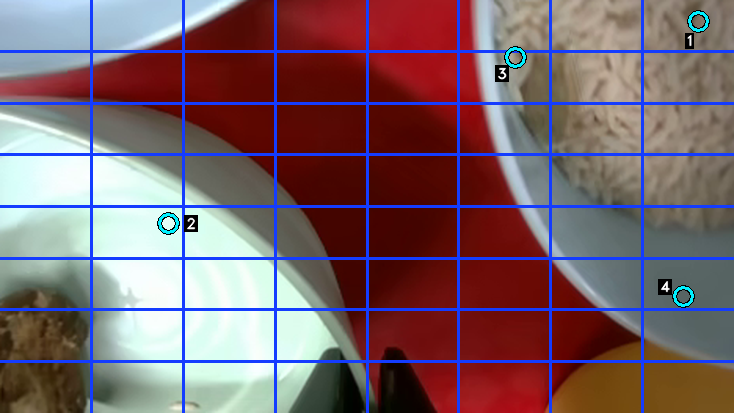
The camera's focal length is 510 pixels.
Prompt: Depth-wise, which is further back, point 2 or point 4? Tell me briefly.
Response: Point 2 is farther.

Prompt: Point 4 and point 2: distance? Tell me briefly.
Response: Around 10.7 cm.

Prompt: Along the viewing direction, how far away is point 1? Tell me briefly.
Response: Around 8.9 cm.

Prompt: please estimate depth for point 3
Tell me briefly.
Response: The depth is 9.3 cm.

